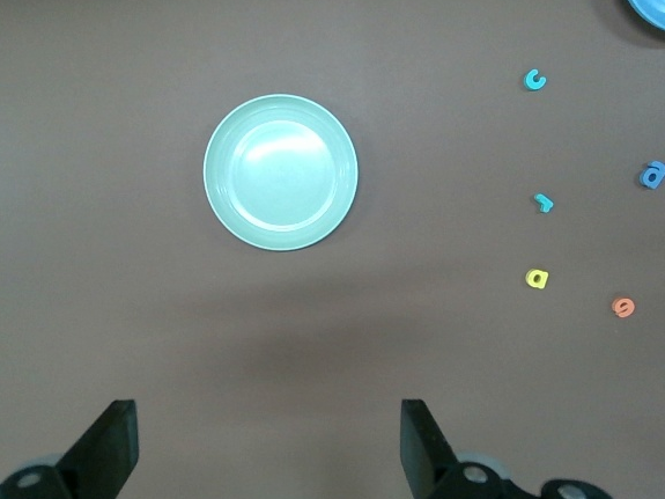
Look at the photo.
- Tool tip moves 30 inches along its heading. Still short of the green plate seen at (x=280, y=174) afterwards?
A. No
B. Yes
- A.
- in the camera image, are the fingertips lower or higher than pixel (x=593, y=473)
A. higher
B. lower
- A.
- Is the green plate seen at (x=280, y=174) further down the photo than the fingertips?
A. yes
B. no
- B.
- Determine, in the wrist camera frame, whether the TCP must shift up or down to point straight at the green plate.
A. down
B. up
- B.
